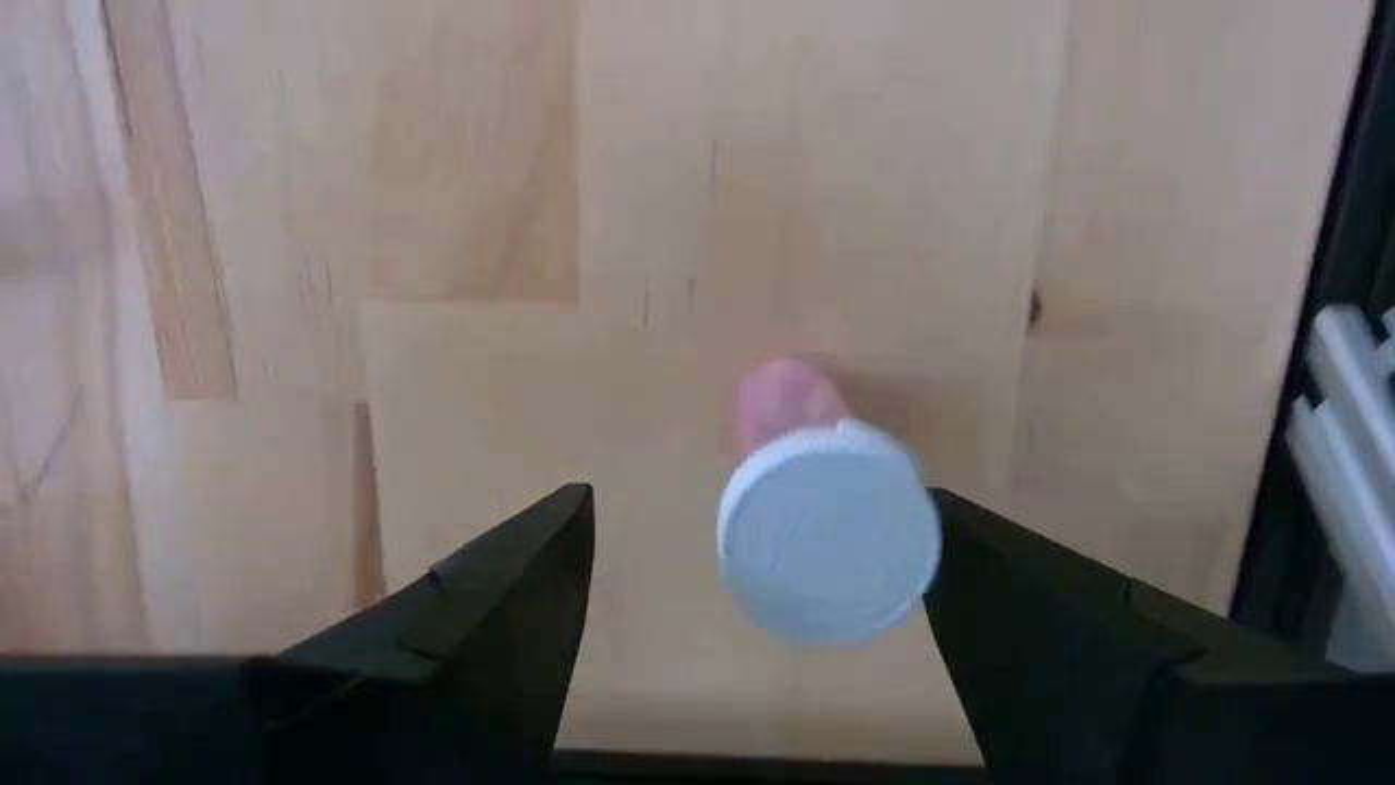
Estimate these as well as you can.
The true width of the white cap at pixel (829, 535) is 2.7cm.
